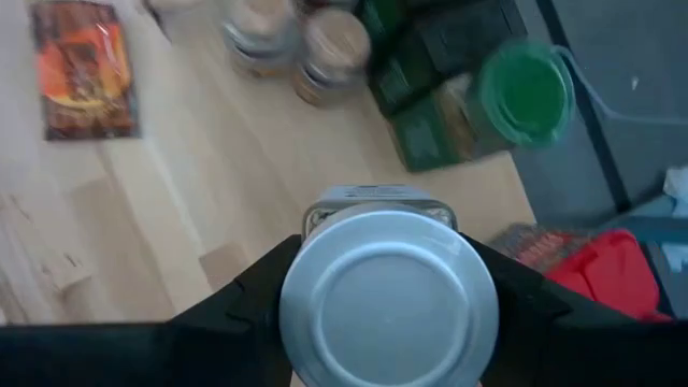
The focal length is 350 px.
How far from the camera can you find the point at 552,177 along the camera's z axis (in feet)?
4.414

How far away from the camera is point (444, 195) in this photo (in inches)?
9.76

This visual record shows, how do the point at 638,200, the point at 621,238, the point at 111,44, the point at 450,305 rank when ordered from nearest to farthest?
1. the point at 450,305
2. the point at 621,238
3. the point at 111,44
4. the point at 638,200

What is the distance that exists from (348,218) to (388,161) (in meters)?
0.173

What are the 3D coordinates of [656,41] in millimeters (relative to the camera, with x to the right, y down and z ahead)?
(1328, -631, 1469)

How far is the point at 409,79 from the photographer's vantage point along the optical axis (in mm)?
184

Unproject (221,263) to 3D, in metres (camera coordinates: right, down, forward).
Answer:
(-0.126, 0.076, 0.361)

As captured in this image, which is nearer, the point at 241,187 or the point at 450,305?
the point at 450,305

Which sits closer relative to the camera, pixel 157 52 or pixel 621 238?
pixel 621 238

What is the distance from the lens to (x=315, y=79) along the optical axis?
19.0cm

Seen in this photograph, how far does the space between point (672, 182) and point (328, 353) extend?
1921 mm

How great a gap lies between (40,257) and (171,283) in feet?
0.392

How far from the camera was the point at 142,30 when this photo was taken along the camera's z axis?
350mm

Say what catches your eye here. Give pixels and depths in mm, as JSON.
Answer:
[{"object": "green-lidded jar", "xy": [520, 91], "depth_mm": 140}]

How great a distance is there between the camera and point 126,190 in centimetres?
34.4

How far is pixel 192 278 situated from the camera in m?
0.355

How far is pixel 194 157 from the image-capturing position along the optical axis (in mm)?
357
